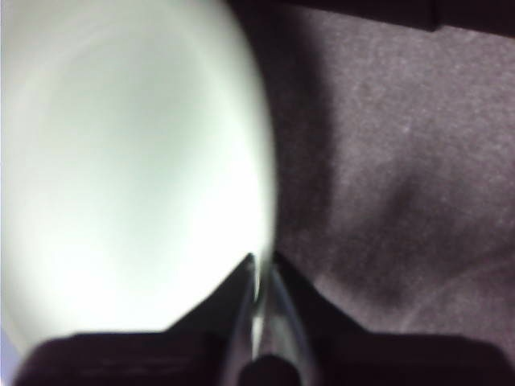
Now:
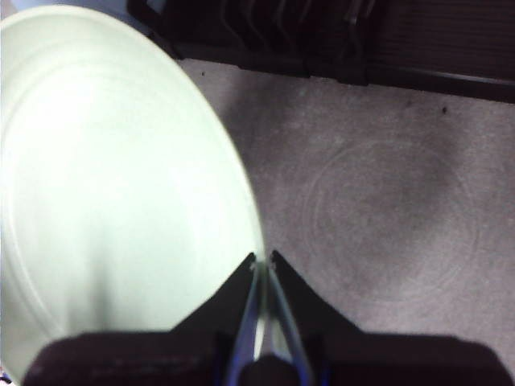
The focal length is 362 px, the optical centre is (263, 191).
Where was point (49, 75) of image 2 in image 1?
out of view
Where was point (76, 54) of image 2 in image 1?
out of view
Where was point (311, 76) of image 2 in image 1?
[423, 26]
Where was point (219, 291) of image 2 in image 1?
on the gripper
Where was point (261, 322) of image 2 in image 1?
moved
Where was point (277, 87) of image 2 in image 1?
[327, 48]
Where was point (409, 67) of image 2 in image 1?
out of view
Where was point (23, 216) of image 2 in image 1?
out of view
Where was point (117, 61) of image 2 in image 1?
out of view
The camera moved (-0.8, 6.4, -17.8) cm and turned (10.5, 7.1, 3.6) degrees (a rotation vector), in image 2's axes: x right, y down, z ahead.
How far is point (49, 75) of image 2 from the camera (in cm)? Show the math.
In image 1: out of view, so can't triangulate
Depth ≈ 17.1 cm
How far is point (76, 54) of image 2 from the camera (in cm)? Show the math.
In image 1: out of view, so can't triangulate
Depth ≈ 16.2 cm
